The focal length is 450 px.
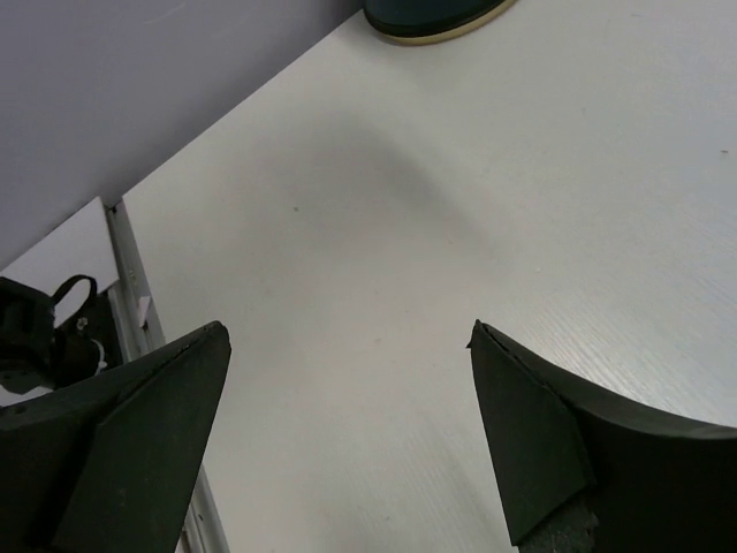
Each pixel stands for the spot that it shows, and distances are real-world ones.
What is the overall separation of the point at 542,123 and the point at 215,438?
0.443m

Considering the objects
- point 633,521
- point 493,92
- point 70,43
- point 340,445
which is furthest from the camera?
point 70,43

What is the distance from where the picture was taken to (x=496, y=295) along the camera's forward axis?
0.387 m

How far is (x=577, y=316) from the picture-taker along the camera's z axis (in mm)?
355

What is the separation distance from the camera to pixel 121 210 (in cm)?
66.3

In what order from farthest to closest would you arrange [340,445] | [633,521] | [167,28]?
[167,28], [340,445], [633,521]

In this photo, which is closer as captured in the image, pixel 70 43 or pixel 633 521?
pixel 633 521

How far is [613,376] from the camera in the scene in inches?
12.88

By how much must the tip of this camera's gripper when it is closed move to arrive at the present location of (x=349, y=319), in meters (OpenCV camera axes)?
(-0.012, 0.018, 0.282)

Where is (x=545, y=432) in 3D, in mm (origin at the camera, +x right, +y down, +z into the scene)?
(34, 29, 87)

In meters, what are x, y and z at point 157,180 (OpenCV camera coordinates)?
(-0.311, -0.151, 0.658)

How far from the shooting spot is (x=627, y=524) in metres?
0.064

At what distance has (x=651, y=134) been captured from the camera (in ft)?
1.307

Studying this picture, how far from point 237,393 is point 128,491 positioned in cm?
36.8

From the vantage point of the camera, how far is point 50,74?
557mm

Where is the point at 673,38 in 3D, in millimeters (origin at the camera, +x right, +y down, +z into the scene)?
(294, -237, 432)

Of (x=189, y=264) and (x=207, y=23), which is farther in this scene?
(x=207, y=23)

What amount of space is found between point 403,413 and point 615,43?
0.426 metres

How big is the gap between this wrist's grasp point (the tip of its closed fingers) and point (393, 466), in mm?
246

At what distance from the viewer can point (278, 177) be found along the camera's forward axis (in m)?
0.560

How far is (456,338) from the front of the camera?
38.4cm

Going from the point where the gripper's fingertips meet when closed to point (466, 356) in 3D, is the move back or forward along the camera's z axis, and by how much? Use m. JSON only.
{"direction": "forward", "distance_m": 0.225}

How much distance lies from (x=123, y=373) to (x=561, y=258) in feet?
1.174

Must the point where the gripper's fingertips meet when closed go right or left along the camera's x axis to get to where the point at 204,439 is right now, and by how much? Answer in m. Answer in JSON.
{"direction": "left", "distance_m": 0.041}

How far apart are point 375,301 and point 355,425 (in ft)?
0.378

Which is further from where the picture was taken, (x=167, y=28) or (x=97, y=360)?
(x=167, y=28)

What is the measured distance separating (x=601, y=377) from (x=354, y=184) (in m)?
0.314
